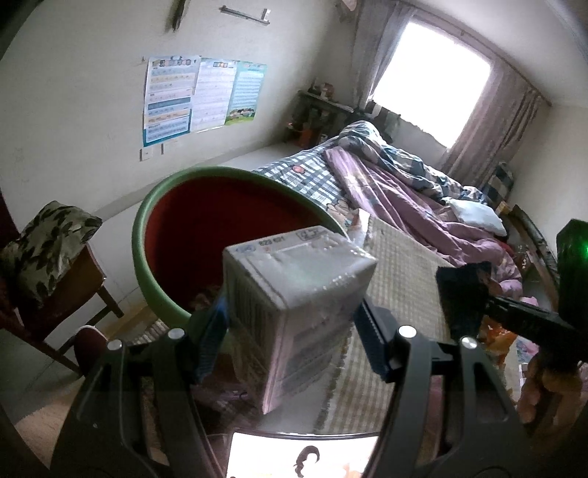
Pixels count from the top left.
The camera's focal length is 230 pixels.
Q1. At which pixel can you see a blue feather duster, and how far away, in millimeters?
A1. I can't find the blue feather duster in this picture.

